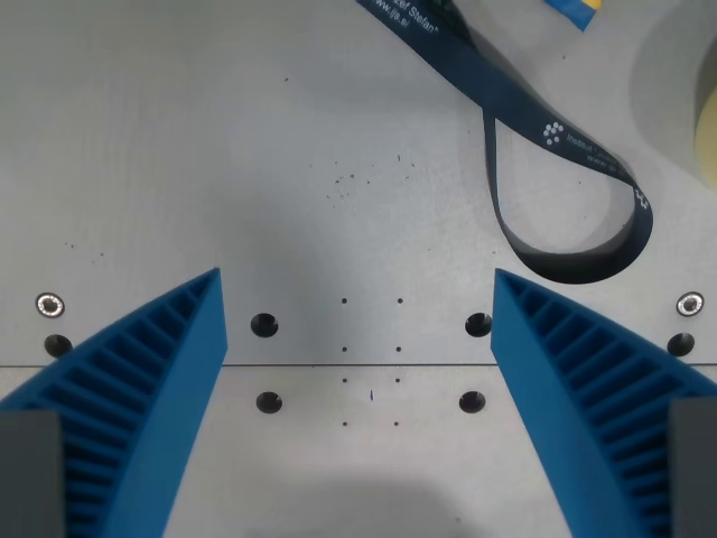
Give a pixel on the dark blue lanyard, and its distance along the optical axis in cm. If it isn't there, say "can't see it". (524,110), 37.1cm
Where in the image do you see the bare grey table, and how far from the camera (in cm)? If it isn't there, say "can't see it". (168,168), 39.8cm
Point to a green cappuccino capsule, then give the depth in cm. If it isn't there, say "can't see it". can't see it
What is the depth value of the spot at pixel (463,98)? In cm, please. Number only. 38.3
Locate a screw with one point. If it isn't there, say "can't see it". (49,304)
